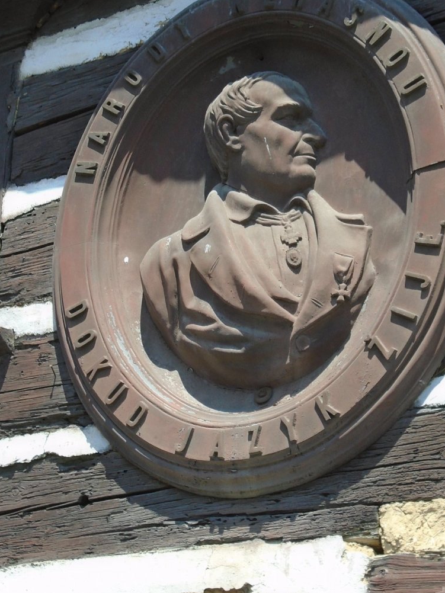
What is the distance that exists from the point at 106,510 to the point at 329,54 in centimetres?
166

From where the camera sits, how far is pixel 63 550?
3887 mm

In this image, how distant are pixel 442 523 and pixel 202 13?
1.98 m

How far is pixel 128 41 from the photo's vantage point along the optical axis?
15.1 feet

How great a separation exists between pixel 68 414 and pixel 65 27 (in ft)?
5.17

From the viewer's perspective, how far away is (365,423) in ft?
11.6

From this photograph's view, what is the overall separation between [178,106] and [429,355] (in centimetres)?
144

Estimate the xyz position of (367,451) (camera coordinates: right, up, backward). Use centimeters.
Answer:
(41, -44, -357)

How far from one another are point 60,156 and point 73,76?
33 centimetres

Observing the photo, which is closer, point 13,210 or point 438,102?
point 438,102

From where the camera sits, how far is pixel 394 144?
3971 millimetres

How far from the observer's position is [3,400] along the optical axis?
4255 mm

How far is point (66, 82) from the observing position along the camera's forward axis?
4.70m

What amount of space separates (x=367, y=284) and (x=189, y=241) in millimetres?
641

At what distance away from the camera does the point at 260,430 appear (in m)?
3.66

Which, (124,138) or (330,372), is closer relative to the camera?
(330,372)

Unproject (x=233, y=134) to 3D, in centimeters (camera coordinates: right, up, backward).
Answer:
(4, 54, -416)

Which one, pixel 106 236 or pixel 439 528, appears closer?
pixel 439 528

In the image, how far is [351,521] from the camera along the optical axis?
3.49 m

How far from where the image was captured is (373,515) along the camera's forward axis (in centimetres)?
347

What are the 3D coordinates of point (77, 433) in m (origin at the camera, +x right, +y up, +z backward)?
(-0.46, -0.43, -4.06)
